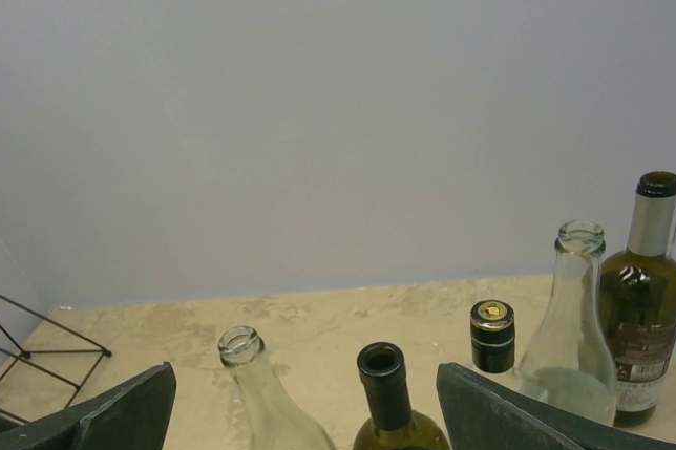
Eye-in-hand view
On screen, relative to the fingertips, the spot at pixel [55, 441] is lower.
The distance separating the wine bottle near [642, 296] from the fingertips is 0.39 meters.
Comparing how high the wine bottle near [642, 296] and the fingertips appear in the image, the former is higher.
